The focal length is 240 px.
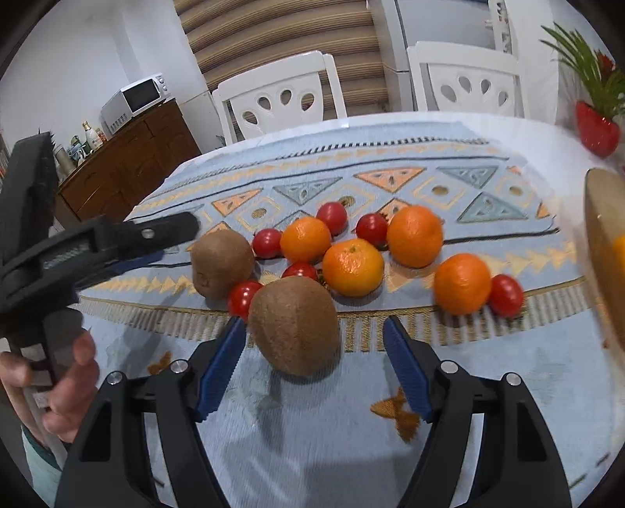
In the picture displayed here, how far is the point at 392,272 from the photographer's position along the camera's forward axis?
18.0 cm

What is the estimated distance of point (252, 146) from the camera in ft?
1.558

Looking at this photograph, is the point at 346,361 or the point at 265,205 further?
the point at 265,205

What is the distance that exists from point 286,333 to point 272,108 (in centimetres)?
65.1

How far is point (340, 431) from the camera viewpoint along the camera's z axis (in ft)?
0.382

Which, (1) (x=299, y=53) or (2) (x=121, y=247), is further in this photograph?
(1) (x=299, y=53)

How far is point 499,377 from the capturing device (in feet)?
0.340

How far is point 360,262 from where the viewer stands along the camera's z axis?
159mm

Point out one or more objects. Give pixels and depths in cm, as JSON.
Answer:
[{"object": "wooden cabinet", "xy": [129, 168], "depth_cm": 102.9}]

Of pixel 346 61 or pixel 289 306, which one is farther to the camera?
pixel 346 61

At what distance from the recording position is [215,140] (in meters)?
1.728

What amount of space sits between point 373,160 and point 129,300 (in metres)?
0.357

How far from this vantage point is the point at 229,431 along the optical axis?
0.127 meters

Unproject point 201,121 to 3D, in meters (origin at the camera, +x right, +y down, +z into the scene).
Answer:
(-0.903, -1.110, 1.586)

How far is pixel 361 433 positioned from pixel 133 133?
5.464 feet

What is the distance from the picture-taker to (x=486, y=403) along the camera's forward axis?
0.173ft

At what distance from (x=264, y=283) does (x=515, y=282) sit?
7.72 inches

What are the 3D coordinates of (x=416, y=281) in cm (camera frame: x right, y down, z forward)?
(7.8, 1.7, 16.8)
